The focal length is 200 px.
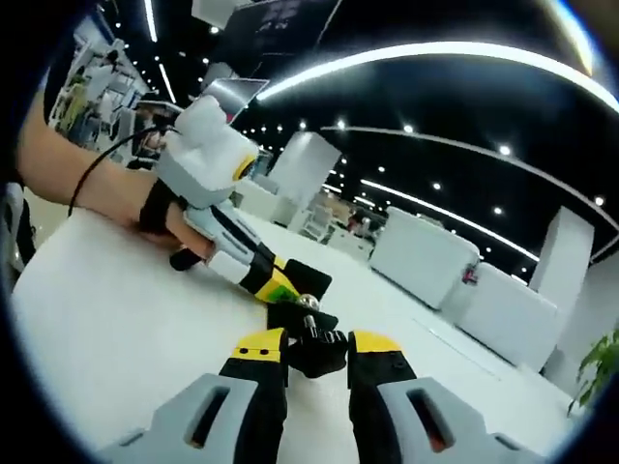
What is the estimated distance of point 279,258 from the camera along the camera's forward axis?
20.6 centimetres

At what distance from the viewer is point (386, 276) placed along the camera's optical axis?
2.840 feet

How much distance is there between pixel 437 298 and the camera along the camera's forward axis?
2.103 ft

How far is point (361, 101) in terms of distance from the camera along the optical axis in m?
2.967

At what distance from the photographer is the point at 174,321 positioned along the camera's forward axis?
9.5 cm

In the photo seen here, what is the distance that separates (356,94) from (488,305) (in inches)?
137.35

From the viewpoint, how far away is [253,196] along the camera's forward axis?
2013 mm

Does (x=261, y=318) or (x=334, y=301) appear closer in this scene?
(x=261, y=318)

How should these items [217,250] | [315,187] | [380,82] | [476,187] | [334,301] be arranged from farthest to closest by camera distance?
1. [315,187]
2. [476,187]
3. [380,82]
4. [334,301]
5. [217,250]

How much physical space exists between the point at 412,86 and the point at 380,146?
2.118m

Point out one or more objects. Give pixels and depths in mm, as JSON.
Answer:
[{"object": "black knob", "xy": [314, 350], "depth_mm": 104}]

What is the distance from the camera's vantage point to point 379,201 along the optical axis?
5065 millimetres

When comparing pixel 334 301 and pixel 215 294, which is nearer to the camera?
pixel 215 294

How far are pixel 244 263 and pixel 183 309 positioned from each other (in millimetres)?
61

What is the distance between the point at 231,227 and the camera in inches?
6.97

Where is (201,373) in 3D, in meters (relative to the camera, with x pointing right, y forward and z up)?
(-0.063, 0.075, -0.074)

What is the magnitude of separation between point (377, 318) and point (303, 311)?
0.204 metres

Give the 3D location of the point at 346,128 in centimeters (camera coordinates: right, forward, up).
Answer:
(55.4, 394.4, 223.8)
